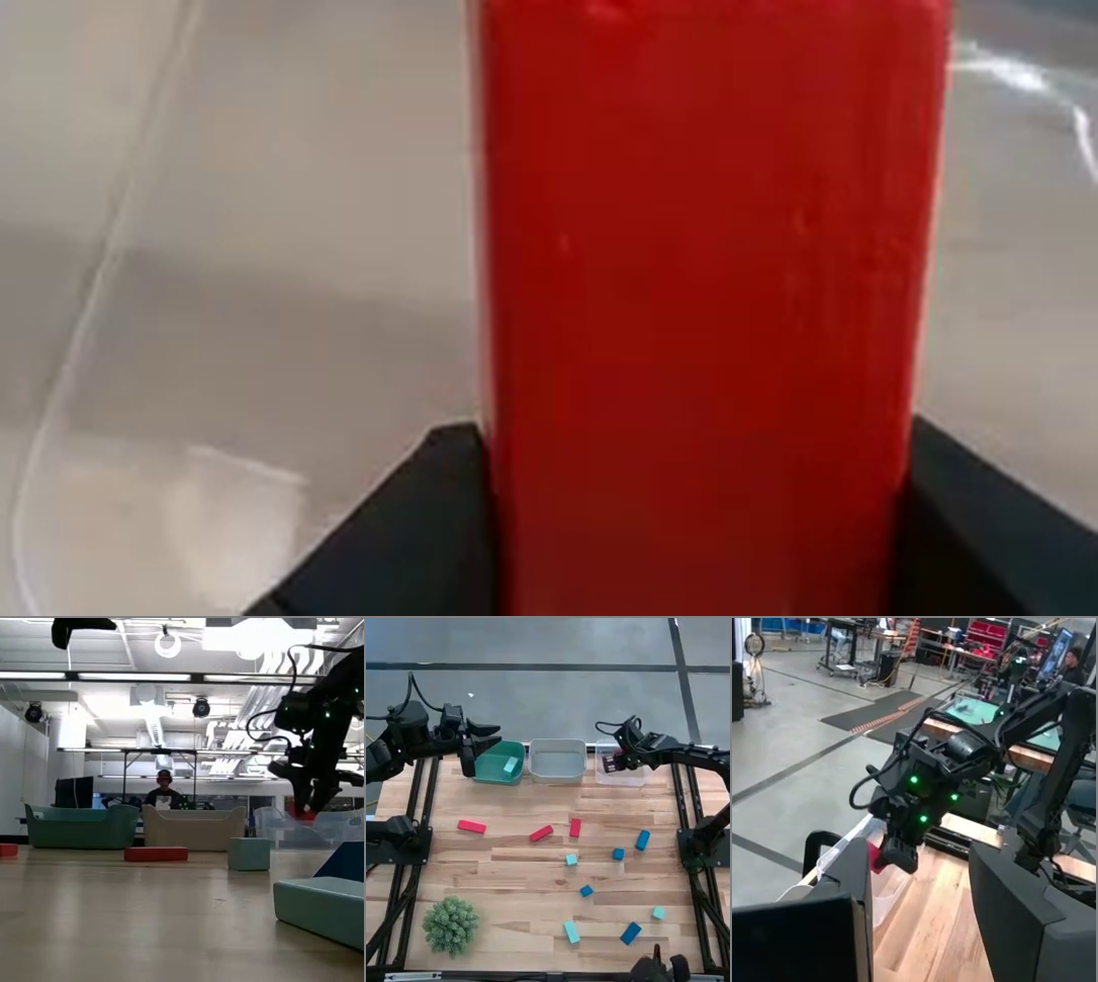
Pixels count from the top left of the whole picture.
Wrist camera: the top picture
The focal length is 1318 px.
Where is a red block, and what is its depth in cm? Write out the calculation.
Pixel: (707, 217)
Edge pixels: (488, 350), (917, 335)
Size in pixels = √((917 − 488)² + (350 − 335)²) = 429 px
Actual size ≈ 2.8 cm
Distance from the camera = focal length × actual size / size in pixels = 1318 × 2.8 / 429 = 8.6 cm
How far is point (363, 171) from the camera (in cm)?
19.1
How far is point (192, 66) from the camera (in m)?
0.194
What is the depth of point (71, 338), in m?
0.190
